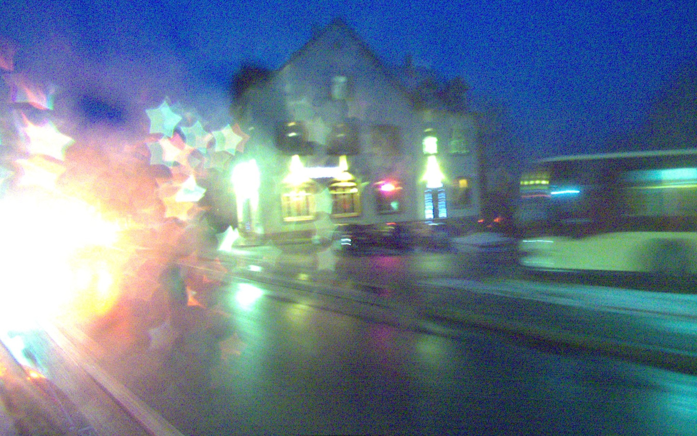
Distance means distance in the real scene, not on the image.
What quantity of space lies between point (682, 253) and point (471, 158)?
23.6 meters

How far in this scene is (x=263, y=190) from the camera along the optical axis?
76.5 feet

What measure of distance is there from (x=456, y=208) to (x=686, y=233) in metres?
22.2

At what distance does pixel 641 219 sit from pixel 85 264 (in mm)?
15749

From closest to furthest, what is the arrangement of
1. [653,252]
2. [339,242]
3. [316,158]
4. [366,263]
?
[653,252]
[366,263]
[339,242]
[316,158]

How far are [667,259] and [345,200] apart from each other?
19.2 meters

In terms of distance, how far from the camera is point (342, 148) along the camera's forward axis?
84.9ft

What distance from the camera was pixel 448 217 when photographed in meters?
29.6

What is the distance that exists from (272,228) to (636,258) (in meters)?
19.0

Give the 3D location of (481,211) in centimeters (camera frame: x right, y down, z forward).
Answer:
(1183, -43, 3087)

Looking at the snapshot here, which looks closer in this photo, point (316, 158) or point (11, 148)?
point (316, 158)

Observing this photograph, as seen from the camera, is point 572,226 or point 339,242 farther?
point 339,242

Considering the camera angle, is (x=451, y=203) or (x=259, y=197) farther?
(x=451, y=203)

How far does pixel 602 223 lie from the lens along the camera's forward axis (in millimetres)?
8419

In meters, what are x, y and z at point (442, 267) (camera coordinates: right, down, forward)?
(2.99, 1.50, 10.93)

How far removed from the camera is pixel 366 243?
18846mm

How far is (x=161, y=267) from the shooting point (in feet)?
35.7

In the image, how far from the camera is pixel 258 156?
23.2 metres

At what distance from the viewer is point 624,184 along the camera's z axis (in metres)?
8.19

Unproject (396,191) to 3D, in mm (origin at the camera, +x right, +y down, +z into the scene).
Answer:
(4070, -1869, 27377)

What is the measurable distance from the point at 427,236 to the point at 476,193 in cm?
1155

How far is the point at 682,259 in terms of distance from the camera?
7822 millimetres

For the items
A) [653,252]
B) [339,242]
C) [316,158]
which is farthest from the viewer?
[316,158]
